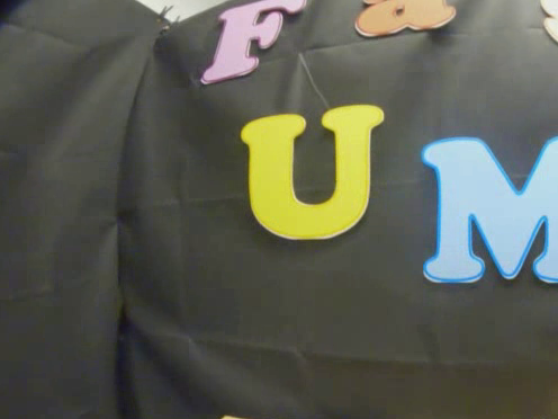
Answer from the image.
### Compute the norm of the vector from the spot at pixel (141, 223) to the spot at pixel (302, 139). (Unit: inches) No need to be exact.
About 21 inches apart.

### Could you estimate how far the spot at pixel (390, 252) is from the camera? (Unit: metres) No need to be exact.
The camera is 0.67 metres from the spot at pixel (390, 252).

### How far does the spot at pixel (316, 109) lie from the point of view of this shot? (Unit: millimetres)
It's roughly 781 millimetres from the lens.

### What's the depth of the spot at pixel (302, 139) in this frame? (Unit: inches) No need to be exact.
Somewhere near 31 inches.

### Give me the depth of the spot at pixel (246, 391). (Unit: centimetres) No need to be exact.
Depth: 79 centimetres.

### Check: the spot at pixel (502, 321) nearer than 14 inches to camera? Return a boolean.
False

